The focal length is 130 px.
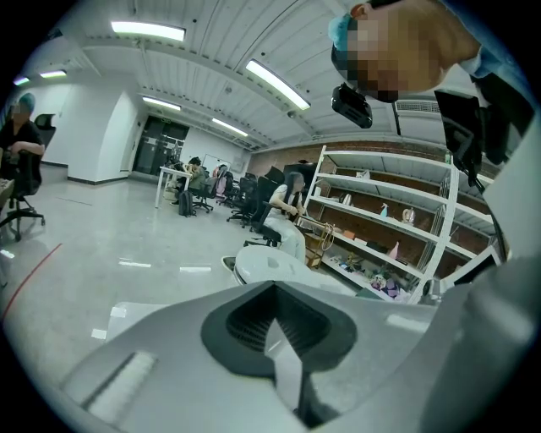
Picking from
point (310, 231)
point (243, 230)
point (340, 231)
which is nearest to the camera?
point (340, 231)

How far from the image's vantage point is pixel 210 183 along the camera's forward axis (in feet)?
8.668

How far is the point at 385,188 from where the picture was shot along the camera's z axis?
53.76 inches

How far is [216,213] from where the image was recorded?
295.4cm

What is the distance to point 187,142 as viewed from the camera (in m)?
3.704

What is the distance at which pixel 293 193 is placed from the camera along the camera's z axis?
1.436 metres

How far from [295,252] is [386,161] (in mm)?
1818

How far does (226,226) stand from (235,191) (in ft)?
8.681

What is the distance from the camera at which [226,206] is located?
4.184 m

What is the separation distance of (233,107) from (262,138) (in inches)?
62.22

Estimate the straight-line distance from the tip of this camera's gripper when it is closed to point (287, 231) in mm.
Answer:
1258

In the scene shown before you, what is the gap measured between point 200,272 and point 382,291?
6.581 ft

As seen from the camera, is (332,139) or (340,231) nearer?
(340,231)

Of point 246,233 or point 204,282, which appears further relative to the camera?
point 246,233

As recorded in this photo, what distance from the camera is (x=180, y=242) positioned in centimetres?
125.1

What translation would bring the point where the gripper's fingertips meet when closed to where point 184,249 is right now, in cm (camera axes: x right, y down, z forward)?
(-95.2, 27.9, 106.4)

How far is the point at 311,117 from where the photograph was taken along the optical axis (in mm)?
2445

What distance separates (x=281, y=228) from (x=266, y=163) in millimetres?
3917

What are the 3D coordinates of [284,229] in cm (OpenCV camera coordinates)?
(11.9, 12.8, 137.4)

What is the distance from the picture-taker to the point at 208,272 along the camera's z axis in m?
1.001

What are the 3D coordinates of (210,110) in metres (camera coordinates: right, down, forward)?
(-1.936, -3.286, 2.957)

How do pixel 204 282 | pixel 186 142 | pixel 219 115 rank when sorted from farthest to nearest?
pixel 186 142 > pixel 219 115 > pixel 204 282

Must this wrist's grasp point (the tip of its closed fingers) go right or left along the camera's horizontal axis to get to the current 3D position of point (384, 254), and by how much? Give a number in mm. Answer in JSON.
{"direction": "right", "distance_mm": 1296}

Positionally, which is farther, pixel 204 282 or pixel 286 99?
pixel 286 99

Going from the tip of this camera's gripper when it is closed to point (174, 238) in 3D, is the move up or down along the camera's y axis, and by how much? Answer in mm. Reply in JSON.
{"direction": "down", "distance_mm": 185}

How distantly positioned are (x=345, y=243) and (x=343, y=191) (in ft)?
3.315

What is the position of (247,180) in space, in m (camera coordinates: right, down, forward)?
(-0.660, -0.939, 3.089)
